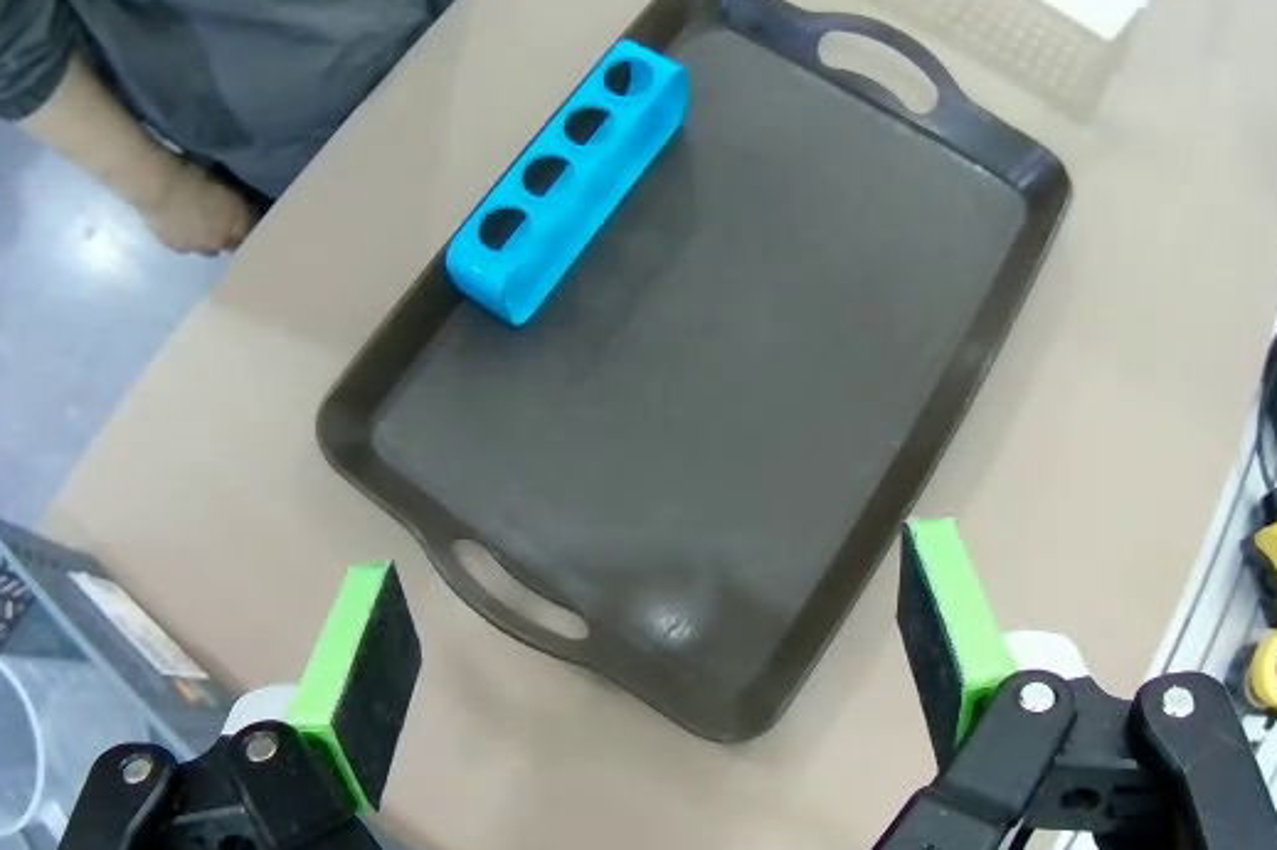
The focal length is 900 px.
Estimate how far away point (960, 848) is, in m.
0.067
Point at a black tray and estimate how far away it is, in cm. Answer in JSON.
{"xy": [698, 449], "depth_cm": 46.8}
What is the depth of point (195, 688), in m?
0.402
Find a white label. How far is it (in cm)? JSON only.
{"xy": [161, 661], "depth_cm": 40.3}
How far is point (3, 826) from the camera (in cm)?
35.1
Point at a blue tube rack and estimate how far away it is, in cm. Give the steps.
Position in the image: (528, 230)
Endpoints: (474, 301), (662, 58)
Size in pixels = √((662 − 474)² + (301 − 58)²) = 307 px
True size ≈ 17.2 cm
Depth = focal length × true size / size in pixels = 900 × 17.2 / 307 = 50.4 cm
